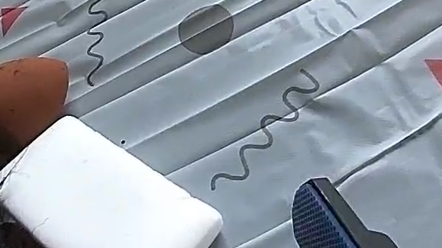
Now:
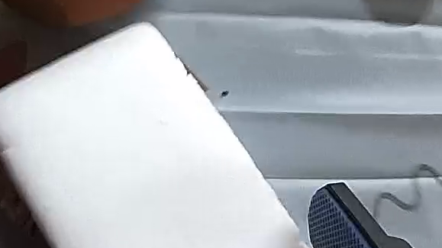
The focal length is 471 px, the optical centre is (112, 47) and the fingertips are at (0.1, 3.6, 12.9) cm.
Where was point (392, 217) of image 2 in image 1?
[256, 157]
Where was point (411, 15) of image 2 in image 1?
[224, 38]
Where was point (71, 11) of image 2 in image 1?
[18, 134]
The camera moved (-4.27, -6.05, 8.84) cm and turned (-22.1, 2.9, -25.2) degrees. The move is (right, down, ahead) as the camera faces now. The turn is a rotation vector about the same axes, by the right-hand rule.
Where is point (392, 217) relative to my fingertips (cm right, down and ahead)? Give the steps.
Match in image 1: (256, 157)
Lens distortion: too large to triangulate
Estimated depth ≈ 12.0 cm
Right of the camera ≈ 8.7 cm
Down from the camera ≈ 5.2 cm
From the fingertips = (right, down, depth) - fingertips = (8.7, 5.2, 12.0) - (0.1, 3.6, 12.9) = (8.6, 1.6, -0.9) cm
Between the fingers? no
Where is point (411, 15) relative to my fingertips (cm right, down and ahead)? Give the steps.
Match in image 1: (224, 38)
Lens distortion: too large to triangulate
Estimated depth ≈ 14.1 cm
Right of the camera ≈ 10.5 cm
Down from the camera ≈ -1.1 cm
From the fingertips = (right, down, depth) - fingertips = (10.5, -1.1, 14.1) - (0.1, 3.6, 12.9) = (10.4, -4.7, 1.2) cm
Between the fingers? no
